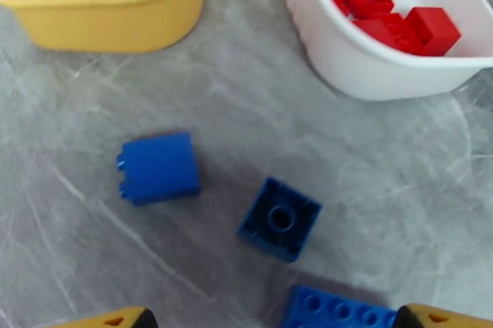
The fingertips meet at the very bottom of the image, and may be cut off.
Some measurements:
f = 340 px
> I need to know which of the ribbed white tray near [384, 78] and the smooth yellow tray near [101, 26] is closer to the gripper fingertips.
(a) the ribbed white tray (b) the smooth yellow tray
(a) the ribbed white tray
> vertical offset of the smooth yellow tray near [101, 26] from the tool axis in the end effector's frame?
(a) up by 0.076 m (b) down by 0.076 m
(a) up by 0.076 m
